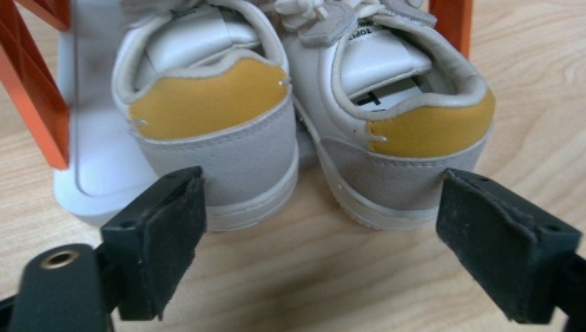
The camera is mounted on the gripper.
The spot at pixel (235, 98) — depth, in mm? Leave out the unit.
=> 86
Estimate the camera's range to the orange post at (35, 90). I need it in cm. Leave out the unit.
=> 13.8
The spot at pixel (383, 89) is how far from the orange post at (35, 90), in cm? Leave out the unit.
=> 15.7
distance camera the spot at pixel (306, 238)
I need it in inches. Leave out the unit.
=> 5.7
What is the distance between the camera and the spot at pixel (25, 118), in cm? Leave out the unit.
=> 12.9
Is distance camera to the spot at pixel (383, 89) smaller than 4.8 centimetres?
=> No
